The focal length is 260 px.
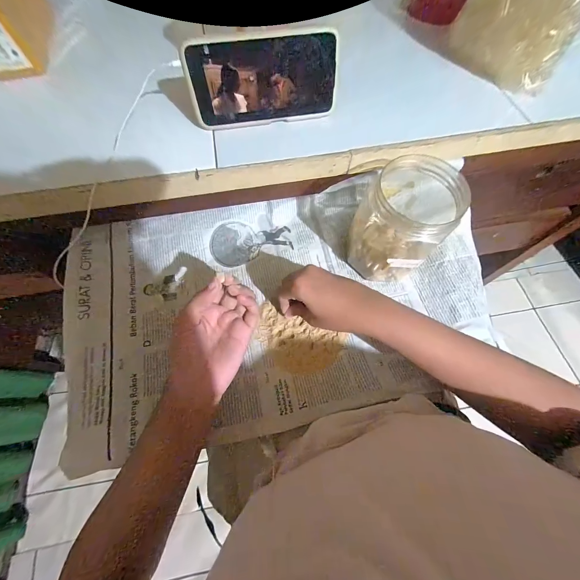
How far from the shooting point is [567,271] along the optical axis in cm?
106.3

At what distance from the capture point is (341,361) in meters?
0.327

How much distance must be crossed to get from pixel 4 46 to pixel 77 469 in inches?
20.64

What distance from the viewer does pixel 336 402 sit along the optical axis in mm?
299

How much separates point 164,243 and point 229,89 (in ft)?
0.698

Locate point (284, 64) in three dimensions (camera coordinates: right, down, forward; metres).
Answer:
(-0.006, -0.251, 0.286)

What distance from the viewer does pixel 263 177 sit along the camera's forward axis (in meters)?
0.305

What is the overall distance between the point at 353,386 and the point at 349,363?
0.090ft

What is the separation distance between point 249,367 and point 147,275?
192 millimetres

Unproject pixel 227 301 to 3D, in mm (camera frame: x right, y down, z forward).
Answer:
(-70, 12, 286)

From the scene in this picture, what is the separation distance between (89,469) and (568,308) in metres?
1.403

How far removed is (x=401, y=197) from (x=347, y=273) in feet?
0.406

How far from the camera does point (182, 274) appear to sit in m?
0.368

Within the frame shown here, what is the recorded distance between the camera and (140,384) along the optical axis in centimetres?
31.3

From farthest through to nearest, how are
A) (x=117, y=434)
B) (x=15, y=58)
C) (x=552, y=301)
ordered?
(x=552, y=301)
(x=15, y=58)
(x=117, y=434)

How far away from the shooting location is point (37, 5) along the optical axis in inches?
16.73

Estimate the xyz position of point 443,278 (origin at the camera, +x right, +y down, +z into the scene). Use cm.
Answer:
(21.6, -1.7, 36.1)

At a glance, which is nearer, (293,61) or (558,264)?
(293,61)

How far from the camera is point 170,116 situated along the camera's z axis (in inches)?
14.29

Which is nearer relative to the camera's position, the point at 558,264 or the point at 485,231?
the point at 485,231

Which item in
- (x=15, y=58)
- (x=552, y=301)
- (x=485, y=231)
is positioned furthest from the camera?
(x=552, y=301)

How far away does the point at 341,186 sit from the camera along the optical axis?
38.7cm

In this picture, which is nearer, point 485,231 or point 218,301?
point 218,301
